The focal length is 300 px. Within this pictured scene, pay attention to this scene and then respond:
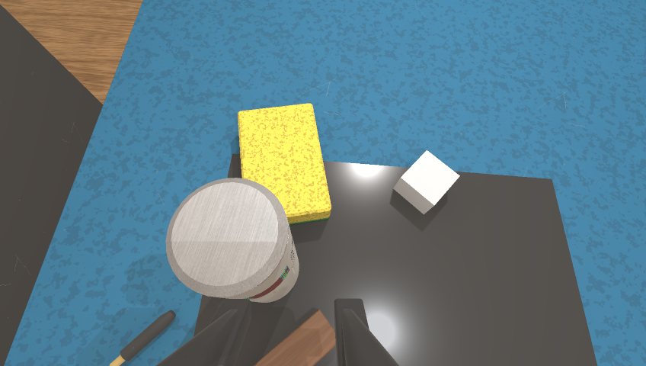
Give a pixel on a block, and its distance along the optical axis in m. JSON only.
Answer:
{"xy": [303, 344], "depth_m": 0.214}

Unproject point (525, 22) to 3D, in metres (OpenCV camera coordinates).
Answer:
(0.255, -0.202, 0.379)

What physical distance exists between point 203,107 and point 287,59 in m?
0.109

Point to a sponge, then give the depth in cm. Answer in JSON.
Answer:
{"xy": [286, 159], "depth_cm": 25.9}

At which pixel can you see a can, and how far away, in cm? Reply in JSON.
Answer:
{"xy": [233, 242], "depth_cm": 12.7}

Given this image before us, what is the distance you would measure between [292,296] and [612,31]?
1.638ft

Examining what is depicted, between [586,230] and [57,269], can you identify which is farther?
[586,230]

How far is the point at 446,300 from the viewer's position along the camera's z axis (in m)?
0.248

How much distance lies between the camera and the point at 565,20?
38.2cm

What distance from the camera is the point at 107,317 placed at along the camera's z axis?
23.4 centimetres

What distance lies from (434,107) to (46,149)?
70.2 centimetres

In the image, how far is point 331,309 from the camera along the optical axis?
24.2 centimetres

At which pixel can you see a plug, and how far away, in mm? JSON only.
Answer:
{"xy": [145, 338], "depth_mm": 221}

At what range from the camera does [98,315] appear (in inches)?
9.24

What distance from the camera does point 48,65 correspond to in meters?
0.575

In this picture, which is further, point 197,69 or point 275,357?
point 197,69

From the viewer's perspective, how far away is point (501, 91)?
334 millimetres

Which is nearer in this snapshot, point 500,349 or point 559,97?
point 500,349

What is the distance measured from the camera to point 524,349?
0.236 m

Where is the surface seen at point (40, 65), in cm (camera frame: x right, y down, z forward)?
(-52.6, -21.9, 56.0)

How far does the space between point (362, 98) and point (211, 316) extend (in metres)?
0.251
